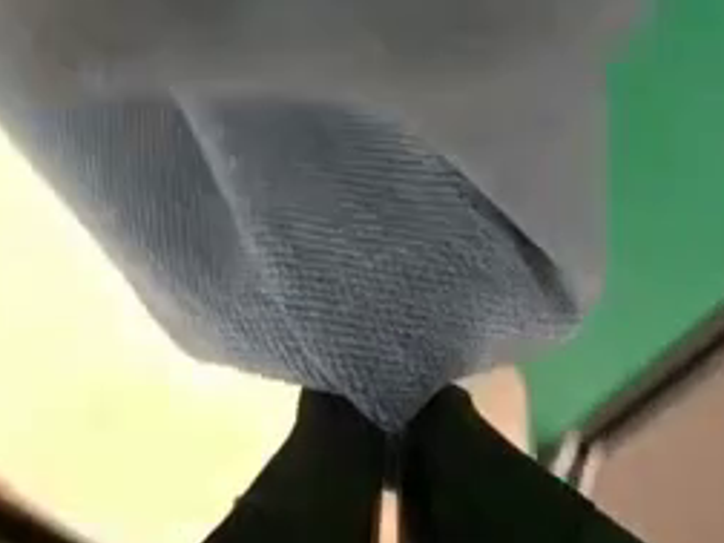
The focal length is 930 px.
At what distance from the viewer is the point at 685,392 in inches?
13.00

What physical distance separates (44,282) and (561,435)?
0.187 m

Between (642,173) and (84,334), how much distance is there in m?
0.171

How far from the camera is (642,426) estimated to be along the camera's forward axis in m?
0.339

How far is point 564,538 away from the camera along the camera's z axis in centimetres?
6.9

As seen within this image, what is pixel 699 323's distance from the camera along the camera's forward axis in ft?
1.024

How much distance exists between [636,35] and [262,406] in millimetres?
152

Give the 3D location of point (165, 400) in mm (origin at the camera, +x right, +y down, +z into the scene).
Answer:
(-62, 40, 287)

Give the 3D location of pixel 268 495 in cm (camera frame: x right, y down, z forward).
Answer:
(-0.8, 1.8, 7.5)

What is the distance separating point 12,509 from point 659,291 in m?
0.228

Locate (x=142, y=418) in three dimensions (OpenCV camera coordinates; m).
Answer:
(-0.070, 0.046, 0.288)

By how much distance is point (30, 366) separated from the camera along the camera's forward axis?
0.903ft

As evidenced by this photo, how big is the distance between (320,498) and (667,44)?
216 mm

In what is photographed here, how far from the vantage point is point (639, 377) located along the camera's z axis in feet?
1.065

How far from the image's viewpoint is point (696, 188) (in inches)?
11.13

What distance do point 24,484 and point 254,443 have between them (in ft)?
0.252

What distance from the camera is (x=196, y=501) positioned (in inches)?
11.97

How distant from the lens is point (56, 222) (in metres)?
0.257
